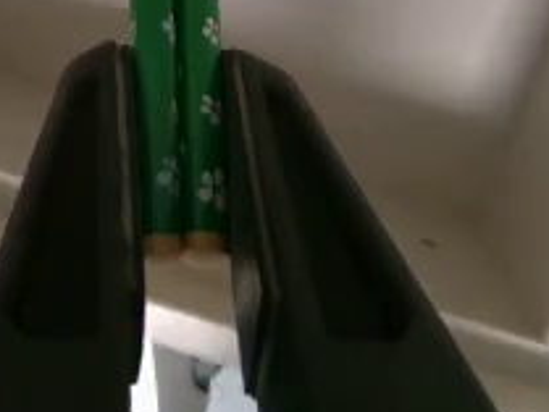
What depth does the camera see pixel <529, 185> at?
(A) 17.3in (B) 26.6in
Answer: A
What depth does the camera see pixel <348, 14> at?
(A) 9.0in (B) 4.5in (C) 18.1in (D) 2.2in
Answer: C
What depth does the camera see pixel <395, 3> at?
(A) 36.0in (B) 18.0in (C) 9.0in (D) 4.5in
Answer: B
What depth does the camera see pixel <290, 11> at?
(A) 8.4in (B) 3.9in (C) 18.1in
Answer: C
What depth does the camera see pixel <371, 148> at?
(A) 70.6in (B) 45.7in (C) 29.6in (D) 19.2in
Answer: D
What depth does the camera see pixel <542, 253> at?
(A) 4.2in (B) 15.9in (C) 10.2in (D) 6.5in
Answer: B
